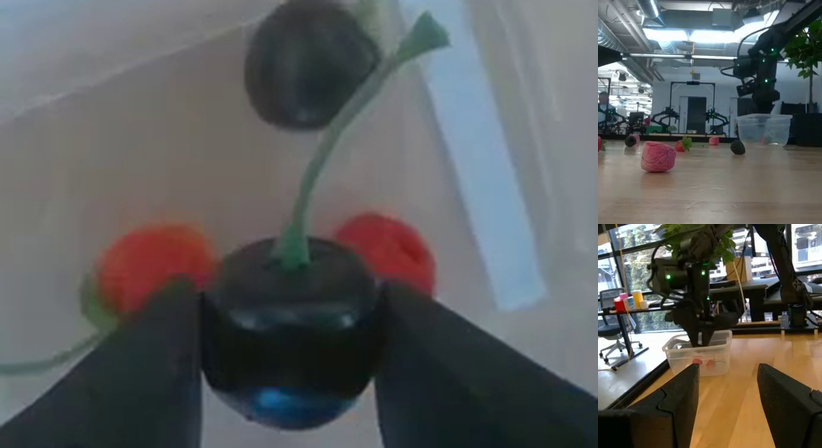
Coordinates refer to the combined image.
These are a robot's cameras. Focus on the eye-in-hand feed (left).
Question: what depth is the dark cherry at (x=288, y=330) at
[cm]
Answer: 9.9 cm

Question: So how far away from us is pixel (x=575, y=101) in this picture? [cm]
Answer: 16.5 cm

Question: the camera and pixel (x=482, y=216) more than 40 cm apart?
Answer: No

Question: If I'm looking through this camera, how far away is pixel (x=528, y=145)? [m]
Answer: 0.165 m

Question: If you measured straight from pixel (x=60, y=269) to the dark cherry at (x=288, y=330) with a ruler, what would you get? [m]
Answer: 0.072 m

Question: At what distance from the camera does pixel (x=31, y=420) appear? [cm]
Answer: 6.6 cm

